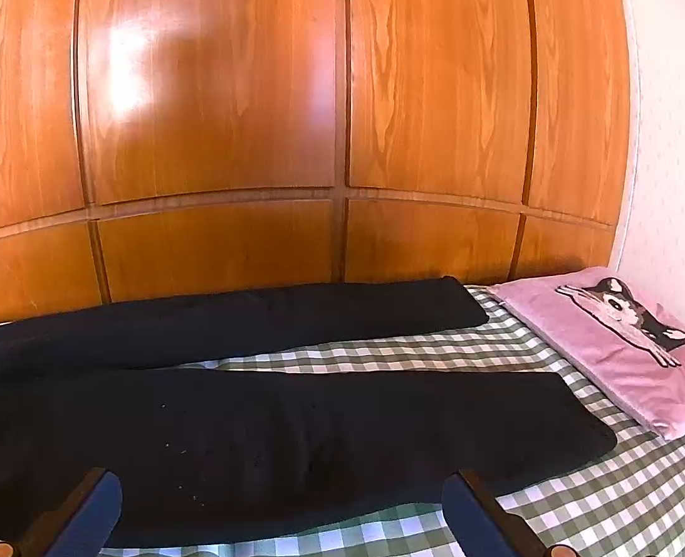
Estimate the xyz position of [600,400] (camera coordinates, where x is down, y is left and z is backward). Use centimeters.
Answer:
(13.4, -34.5, -40.2)

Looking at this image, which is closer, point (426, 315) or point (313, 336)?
point (313, 336)

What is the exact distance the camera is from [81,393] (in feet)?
1.013

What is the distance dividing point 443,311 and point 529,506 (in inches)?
12.88

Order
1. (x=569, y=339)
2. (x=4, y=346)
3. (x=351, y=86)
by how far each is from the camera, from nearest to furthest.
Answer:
(x=4, y=346) → (x=569, y=339) → (x=351, y=86)

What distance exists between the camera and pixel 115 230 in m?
0.524

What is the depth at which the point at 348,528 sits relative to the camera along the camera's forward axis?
223 mm

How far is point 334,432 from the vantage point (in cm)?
30.2

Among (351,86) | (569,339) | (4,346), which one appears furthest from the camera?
(351,86)

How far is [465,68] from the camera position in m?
0.598

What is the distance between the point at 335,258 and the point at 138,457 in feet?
1.545

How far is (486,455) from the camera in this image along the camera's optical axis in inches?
11.39

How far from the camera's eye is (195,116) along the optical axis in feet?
1.666

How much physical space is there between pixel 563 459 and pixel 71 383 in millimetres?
501

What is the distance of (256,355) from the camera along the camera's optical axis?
0.422 m

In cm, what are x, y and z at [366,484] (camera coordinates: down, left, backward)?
(14.6, -2.2, -24.9)

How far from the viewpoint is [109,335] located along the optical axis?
37.7cm

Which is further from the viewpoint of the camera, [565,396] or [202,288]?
[202,288]

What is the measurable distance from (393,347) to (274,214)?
284mm

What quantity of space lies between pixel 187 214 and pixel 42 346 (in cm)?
29.6

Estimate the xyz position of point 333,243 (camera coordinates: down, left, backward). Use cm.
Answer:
(-5.9, 1.5, -65.2)

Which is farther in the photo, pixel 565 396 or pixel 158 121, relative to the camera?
pixel 158 121

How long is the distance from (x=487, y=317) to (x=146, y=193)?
1.803ft
